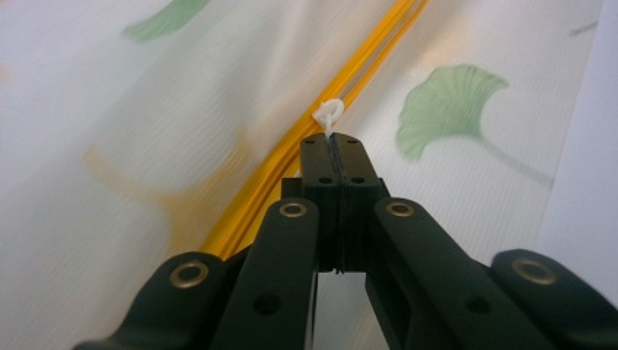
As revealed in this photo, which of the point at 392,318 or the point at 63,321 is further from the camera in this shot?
the point at 63,321

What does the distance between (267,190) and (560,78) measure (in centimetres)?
14.5

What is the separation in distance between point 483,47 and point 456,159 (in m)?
0.07

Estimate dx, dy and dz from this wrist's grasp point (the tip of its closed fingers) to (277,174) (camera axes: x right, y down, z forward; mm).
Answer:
(-19, 4, 31)

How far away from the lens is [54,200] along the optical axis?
14.3 cm

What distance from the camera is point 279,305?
52 mm

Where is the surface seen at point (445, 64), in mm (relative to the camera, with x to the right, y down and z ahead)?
(66, -54, 154)

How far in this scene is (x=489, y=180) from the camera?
0.393 feet

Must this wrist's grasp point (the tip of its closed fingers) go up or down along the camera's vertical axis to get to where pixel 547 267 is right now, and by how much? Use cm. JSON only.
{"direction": "down", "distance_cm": 2.2}

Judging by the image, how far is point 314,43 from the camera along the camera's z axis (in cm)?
16.3

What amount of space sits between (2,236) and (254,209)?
4.26 inches

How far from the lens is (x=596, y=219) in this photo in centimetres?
12.7

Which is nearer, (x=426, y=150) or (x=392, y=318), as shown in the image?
(x=392, y=318)

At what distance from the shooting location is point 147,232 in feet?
0.44

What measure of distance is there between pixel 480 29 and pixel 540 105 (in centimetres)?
4.9

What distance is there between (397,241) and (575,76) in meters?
0.15

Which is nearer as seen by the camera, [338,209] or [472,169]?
[338,209]

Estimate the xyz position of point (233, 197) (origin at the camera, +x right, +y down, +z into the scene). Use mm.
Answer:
(-34, 10, 143)

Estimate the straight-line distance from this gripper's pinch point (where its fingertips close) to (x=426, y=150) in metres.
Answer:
0.05

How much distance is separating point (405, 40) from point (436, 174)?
0.07 meters

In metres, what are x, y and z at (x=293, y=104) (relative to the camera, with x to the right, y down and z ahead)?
(-0.008, -0.035, 0.154)

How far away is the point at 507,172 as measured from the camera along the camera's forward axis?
122 mm

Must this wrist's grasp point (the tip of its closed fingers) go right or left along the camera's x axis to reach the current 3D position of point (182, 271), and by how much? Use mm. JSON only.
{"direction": "left", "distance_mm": 28}

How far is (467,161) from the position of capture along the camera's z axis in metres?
0.12

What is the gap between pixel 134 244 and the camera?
0.435 feet
